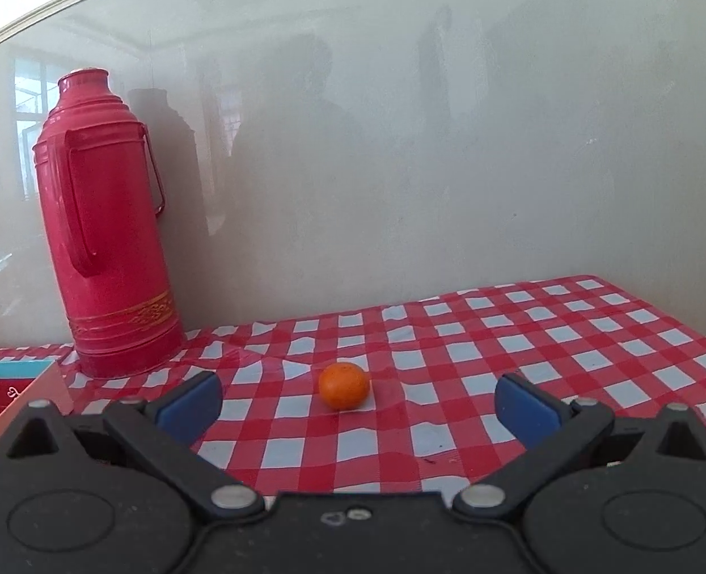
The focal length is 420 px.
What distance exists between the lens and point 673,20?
1.527ft

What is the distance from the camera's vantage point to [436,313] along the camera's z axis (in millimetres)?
514

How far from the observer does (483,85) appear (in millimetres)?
504

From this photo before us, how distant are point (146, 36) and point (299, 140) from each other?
0.280 meters

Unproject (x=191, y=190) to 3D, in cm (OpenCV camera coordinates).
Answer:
(-21.8, -12.8, 53.0)

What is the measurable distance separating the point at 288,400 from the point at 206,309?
0.878ft

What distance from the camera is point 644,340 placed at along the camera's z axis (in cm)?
35.5

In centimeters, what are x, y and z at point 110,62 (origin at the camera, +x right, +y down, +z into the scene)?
(-35.0, -31.8, 47.0)

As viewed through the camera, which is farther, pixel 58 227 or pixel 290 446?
pixel 58 227

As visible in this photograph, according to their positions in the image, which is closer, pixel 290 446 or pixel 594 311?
pixel 290 446

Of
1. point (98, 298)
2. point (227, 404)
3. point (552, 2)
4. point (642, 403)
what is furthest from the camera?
point (552, 2)

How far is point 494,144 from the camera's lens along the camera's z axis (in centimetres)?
52.8

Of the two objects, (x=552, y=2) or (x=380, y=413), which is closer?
(x=380, y=413)

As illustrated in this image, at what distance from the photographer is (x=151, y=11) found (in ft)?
1.486

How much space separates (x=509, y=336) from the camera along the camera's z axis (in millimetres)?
427

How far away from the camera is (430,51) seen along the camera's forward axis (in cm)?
49.0

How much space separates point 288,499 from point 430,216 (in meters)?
0.524

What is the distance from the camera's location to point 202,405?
4.55 inches

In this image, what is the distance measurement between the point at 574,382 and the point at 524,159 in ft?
1.110

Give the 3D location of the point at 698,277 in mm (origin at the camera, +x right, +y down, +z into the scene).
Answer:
(646, -13, 597)

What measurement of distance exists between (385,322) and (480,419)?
220 millimetres

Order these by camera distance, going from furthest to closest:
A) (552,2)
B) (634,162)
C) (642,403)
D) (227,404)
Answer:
(634,162) > (552,2) > (227,404) > (642,403)

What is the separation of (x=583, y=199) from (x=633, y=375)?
33.5cm
